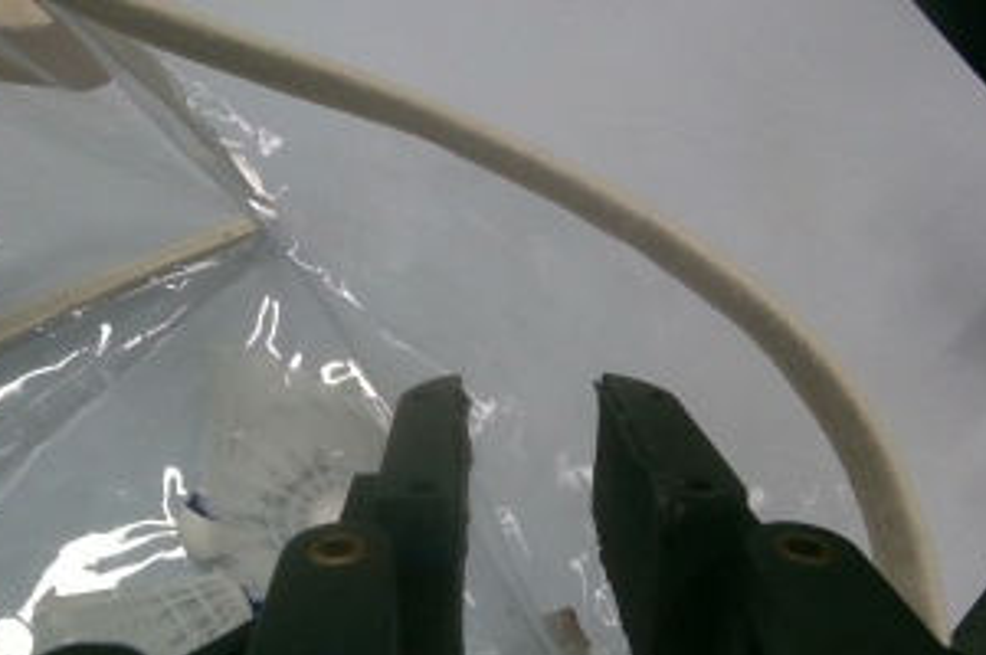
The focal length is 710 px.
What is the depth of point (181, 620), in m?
0.27
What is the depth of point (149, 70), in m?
0.19
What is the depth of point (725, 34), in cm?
47.3
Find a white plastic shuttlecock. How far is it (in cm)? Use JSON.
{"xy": [296, 433], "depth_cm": 30.0}
